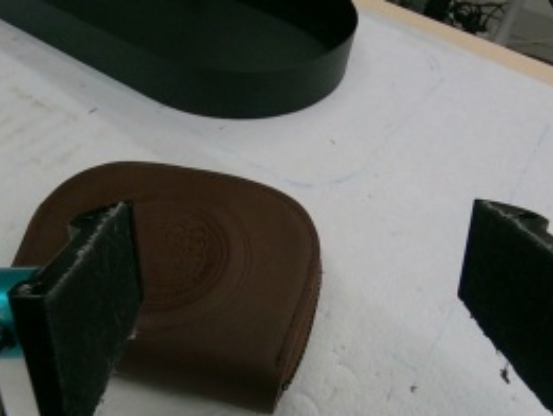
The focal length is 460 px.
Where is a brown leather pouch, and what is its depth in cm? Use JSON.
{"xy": [229, 249], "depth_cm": 16.5}
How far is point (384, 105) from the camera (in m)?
0.278
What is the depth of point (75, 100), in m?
0.255
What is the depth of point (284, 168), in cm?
23.4
